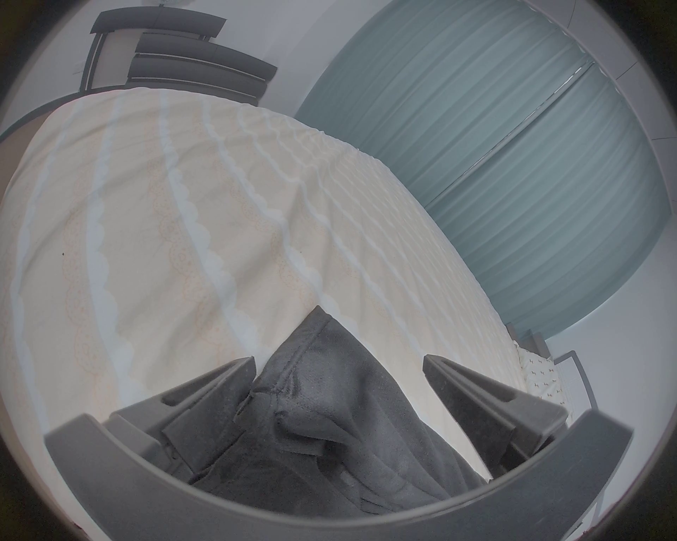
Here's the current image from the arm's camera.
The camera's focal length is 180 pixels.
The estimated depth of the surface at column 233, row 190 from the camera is 17 centimetres.
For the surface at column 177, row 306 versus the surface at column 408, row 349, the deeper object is the surface at column 408, row 349.
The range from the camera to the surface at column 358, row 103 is 127 centimetres.
